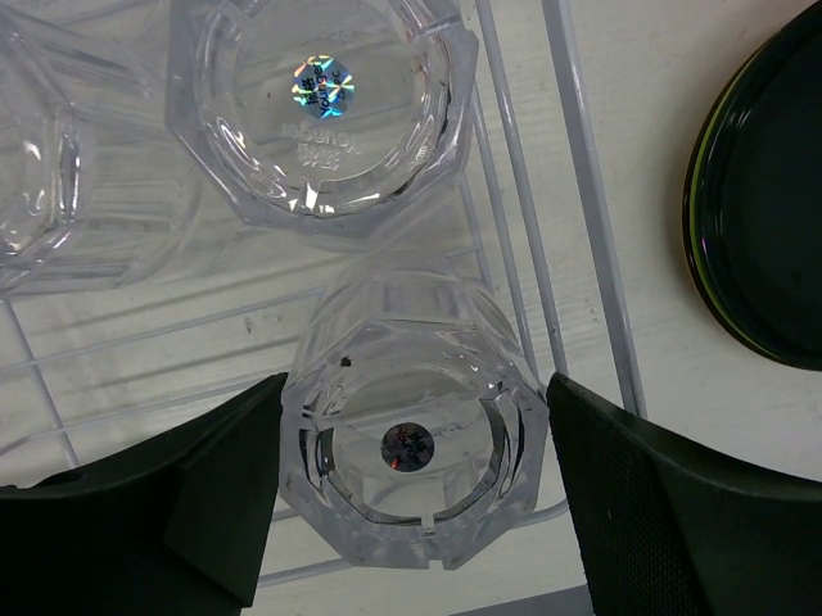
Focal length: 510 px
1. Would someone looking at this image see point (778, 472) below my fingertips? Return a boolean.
True
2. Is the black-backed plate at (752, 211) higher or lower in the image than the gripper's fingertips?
Higher
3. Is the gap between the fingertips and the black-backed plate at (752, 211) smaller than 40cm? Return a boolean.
True
